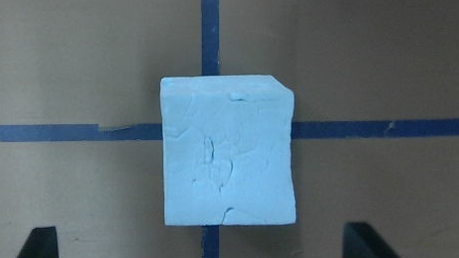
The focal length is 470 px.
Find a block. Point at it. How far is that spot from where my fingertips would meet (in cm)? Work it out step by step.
Where the fingertips would meet: pixel (197, 235), depth ~ 16.0 cm
Block: pixel (226, 123), depth ~ 20.6 cm
Forward = object depth - fingertip depth = 20.6 - 16.0 = 4.6 cm
Right of the fingertips ~ 1.6 cm
Down from the fingertips ~ -3.3 cm
Total distance = sqrt(forward**2 + right**2 + down**2) = sqrt(4.6**2 + 1.6**2 + (-3.3)**2) = 5.9 cm
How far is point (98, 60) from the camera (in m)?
0.265
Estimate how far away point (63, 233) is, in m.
0.277
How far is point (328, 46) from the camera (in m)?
0.259
